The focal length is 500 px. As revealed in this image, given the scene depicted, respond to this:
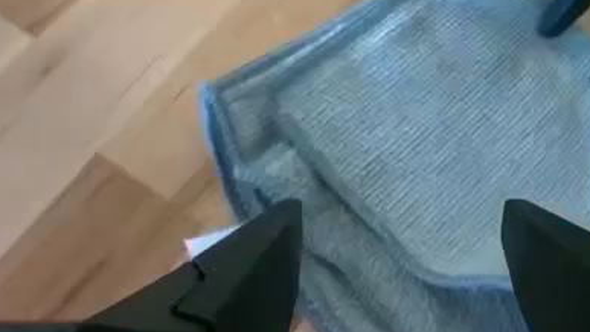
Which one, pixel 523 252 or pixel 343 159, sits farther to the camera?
pixel 343 159

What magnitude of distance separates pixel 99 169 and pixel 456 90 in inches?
5.07

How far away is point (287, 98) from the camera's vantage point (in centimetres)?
17.5

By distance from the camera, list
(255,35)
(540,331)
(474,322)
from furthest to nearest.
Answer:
(255,35) → (474,322) → (540,331)

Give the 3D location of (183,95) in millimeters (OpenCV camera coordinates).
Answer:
(-38, -25, 180)

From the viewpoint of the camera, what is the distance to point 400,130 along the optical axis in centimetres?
17.7

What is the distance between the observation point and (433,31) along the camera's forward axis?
187 millimetres

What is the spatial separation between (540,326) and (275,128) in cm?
10.9

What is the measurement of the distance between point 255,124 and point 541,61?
11.8 cm

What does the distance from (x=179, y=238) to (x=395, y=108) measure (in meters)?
0.09

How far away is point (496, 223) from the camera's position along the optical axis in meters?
0.17

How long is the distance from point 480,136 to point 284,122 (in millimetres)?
74

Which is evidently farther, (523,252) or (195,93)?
(195,93)

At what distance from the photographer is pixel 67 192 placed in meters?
0.17

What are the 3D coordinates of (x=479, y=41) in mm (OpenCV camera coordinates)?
(74, -50, 188)

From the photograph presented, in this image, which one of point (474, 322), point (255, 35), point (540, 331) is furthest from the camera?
point (255, 35)

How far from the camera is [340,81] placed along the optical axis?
0.18 m

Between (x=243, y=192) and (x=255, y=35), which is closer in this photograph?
(x=243, y=192)

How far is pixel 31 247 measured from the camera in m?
0.17

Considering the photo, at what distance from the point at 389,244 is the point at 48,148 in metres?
0.12

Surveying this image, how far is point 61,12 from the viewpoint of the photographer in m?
0.19

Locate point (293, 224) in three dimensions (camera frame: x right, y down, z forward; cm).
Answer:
(0.0, 1.1, 9.5)

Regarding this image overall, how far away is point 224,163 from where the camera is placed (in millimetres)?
171
